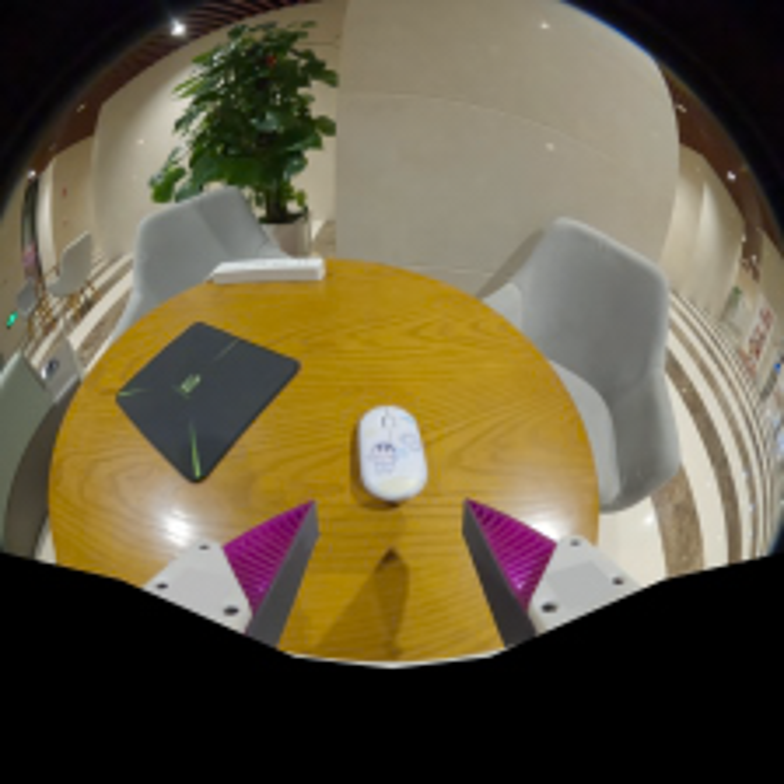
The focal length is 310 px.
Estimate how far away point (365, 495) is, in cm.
26.7
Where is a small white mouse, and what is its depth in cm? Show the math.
Location: (393, 467)
Endpoints: (363, 457), (422, 451)
Size in pixels = √((422 − 363)² + (457 − 451)²) = 59 px
Real size ≈ 5.4 cm
Depth = focal length × real size / size in pixels = 310 × 5.4 / 59 = 28.4 cm
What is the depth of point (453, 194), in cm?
81.2
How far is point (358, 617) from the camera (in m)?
0.190
